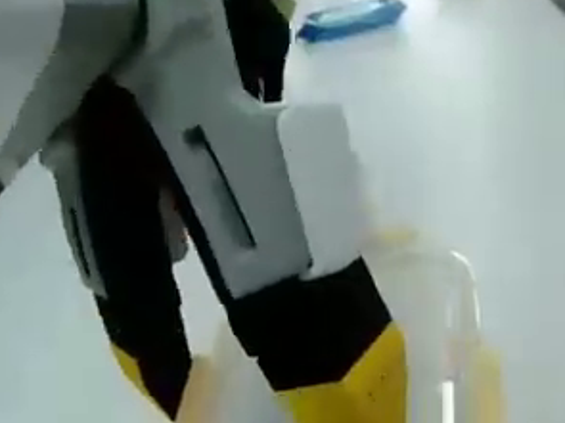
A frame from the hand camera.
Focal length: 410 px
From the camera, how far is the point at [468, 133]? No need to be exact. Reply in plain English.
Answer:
The scene depth at the point at [468, 133] is 13 in.
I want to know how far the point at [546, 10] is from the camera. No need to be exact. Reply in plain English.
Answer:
Looking through the camera, the point at [546, 10] is about 20 in away.
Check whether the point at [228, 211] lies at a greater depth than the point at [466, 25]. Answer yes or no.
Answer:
no
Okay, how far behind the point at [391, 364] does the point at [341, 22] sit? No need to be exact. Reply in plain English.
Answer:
The additional distance from the camera to the point at [341, 22], beyond the point at [391, 364], is 21 in.
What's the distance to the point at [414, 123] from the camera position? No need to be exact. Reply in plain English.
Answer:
Relative to the camera, the point at [414, 123] sits at a depth of 14 in.
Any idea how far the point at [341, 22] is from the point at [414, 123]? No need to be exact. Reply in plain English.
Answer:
The point at [341, 22] and the point at [414, 123] sit about 14 in from each other.
